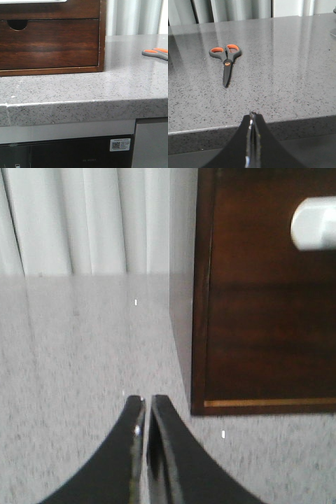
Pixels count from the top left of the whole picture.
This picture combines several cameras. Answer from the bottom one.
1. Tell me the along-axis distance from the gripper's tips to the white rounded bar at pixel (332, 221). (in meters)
0.146 meters ahead.
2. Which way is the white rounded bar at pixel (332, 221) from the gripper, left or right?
That's right.
